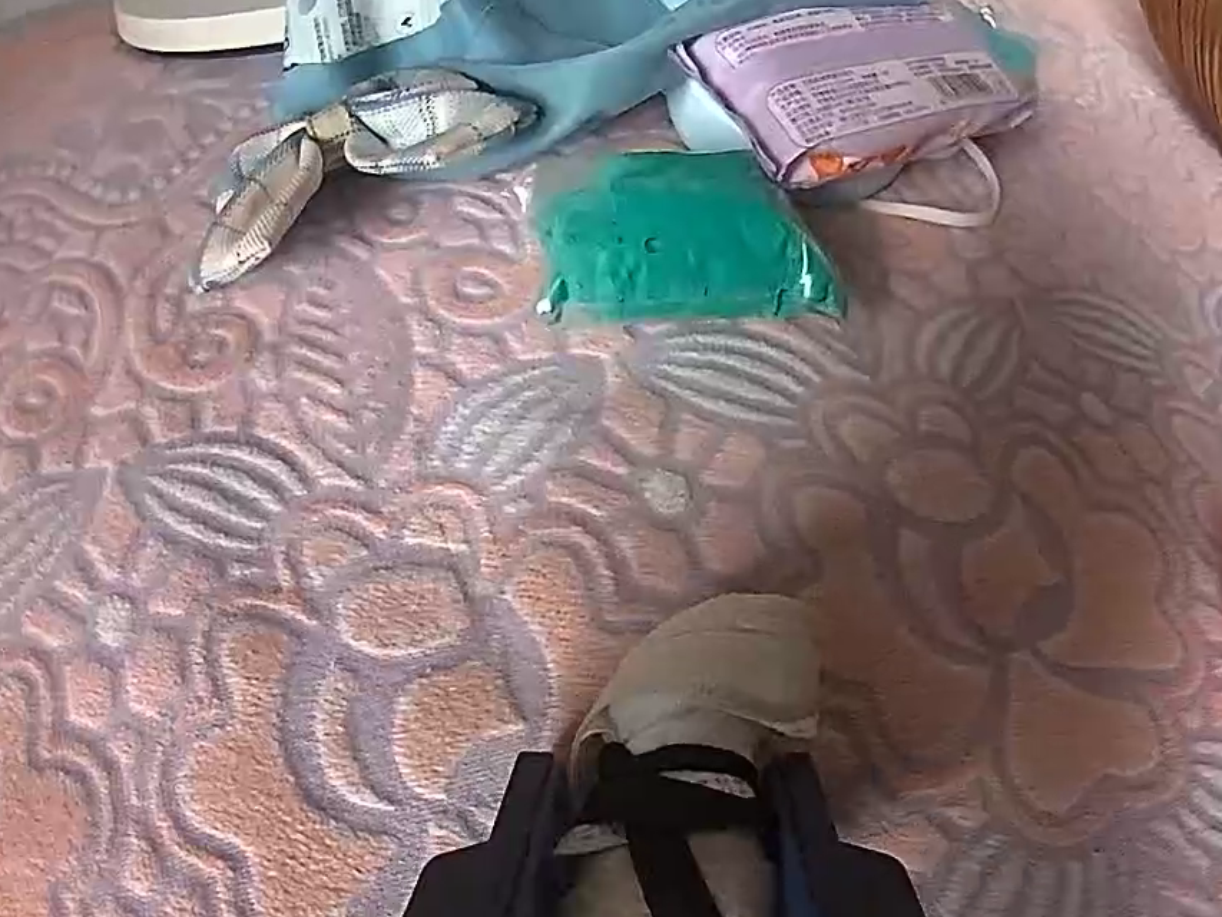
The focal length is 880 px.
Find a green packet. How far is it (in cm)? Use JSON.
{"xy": [684, 242], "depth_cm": 15.6}
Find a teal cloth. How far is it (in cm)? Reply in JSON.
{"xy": [583, 27], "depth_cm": 20.7}
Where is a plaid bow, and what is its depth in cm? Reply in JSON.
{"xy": [423, 119], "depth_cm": 16.5}
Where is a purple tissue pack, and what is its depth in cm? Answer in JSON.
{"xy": [870, 85], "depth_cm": 16.4}
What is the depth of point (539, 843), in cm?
9.5
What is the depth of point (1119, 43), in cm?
28.5
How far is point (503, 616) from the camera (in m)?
0.139
